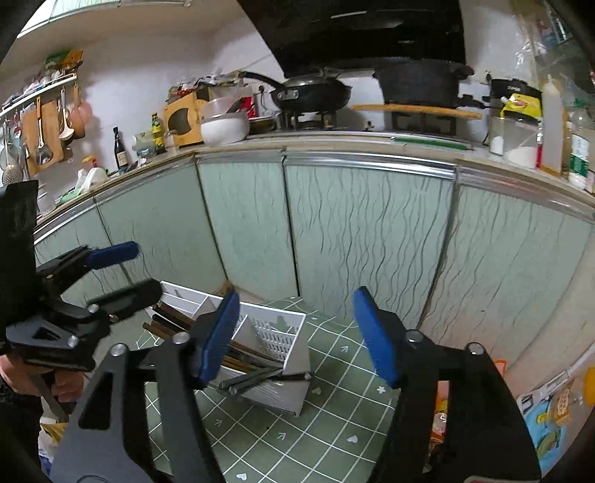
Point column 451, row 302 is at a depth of 480 millimetres.
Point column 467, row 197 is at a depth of 364 millimetres.
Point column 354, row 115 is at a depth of 942 millimetres.
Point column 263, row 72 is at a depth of 1073 millimetres.
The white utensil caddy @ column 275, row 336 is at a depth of 282 millimetres.
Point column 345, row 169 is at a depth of 519 millimetres.
